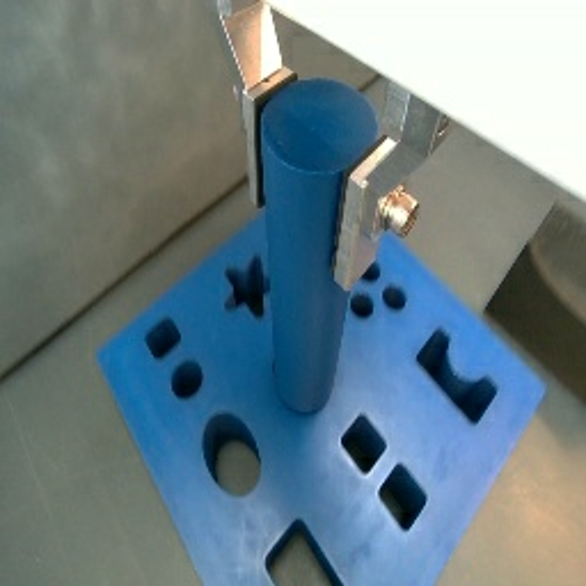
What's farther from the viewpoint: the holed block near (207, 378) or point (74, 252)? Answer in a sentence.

Point (74, 252) is the more distant one.

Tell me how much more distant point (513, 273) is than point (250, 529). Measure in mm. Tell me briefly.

Estimated 79 mm.

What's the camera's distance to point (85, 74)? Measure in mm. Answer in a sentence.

Its depth is about 311 mm.

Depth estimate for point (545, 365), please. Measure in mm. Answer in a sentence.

The depth is 301 mm.

